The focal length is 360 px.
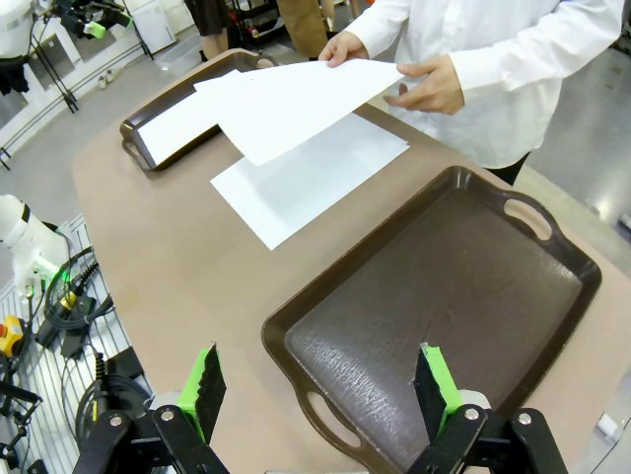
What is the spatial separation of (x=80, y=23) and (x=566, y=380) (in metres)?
0.942

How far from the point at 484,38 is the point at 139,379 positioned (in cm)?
87.2

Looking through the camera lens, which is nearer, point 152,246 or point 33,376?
point 152,246

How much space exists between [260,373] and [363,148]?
0.402m

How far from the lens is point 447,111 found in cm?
48.1

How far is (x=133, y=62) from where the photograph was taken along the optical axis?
11.102 feet

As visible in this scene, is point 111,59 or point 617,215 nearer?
point 617,215

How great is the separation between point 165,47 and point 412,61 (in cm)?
381.0

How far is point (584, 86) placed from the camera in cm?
190.6

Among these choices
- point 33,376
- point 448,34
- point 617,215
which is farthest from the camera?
point 617,215

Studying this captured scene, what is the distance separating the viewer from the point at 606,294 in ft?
1.234

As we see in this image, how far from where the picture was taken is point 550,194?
147.1cm

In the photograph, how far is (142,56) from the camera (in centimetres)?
342.1

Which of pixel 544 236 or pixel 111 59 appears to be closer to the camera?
pixel 544 236

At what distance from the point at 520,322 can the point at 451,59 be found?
1.219 ft

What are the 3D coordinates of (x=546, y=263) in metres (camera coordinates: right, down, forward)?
(0.313, 0.024, 0.417)

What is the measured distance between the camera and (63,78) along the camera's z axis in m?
2.951

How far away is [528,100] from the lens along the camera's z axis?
53.1 centimetres

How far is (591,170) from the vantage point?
59.18 inches

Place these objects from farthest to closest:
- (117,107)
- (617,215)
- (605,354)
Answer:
(117,107) > (617,215) > (605,354)

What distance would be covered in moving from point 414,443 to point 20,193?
143.20 inches

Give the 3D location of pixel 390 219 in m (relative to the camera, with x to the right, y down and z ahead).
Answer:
(0.099, -0.034, 0.474)

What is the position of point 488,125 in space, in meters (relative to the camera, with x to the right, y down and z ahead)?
(0.327, -0.228, 0.602)
